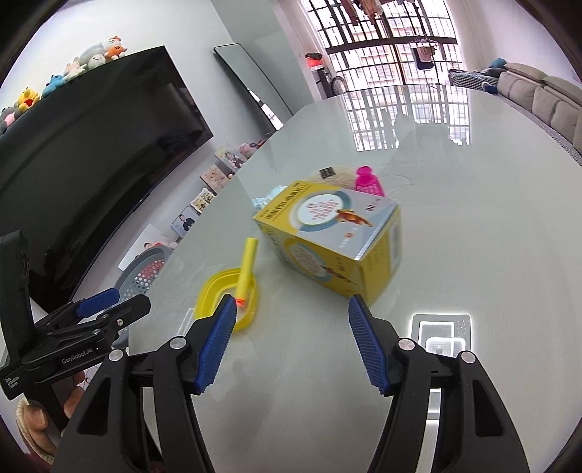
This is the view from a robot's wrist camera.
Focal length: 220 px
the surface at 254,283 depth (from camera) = 22.2 cm
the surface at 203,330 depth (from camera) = 8.6 cm
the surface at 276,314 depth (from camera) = 20.7 cm
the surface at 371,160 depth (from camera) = 33.5 cm
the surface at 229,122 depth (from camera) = 155.9 cm
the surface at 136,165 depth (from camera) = 86.8 cm
